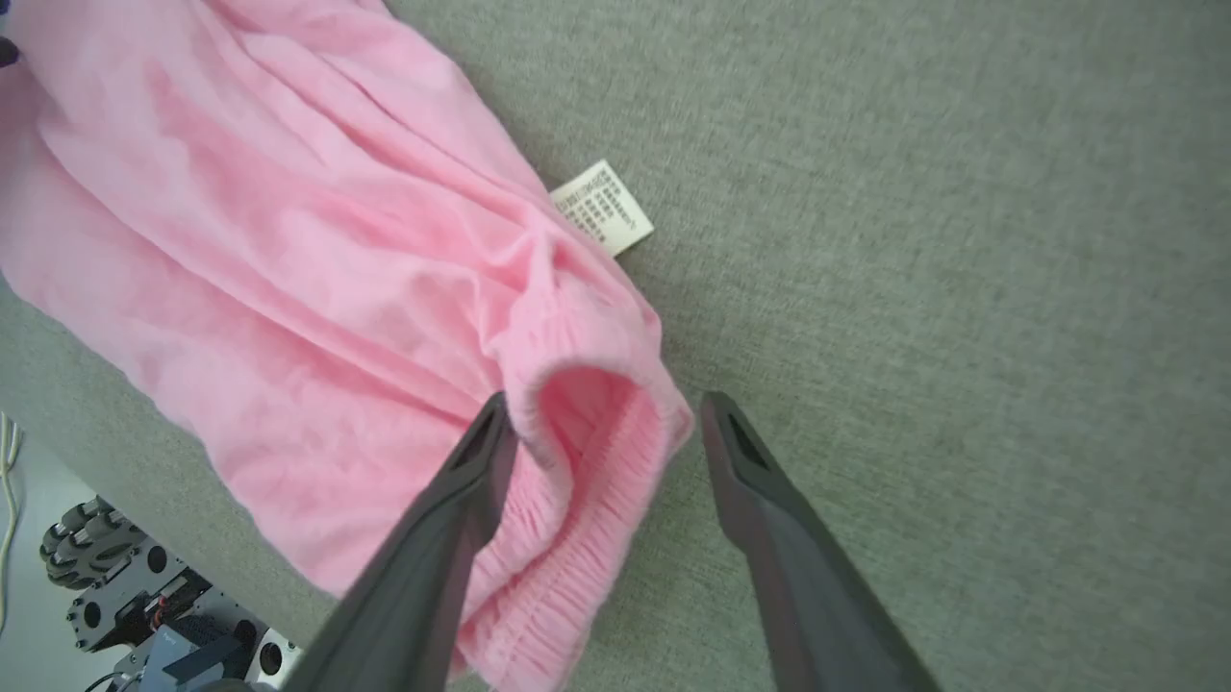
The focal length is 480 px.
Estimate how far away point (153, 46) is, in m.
0.15
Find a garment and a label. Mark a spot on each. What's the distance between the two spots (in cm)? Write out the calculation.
Garment: pixel (284, 232), depth: about 13.6 cm
Label: pixel (596, 203), depth: about 13.4 cm
Gap in the image plane: about 9.1 cm
Depth gap = 13.6 - 13.4 = 0.2 cm
Straight-line distance = sqrt(gap in the image plane^2 + depth gap^2) = sqrt(9.1^2 + 0.2^2) = 9.1 cm
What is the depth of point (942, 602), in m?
0.12
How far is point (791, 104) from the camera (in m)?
0.13
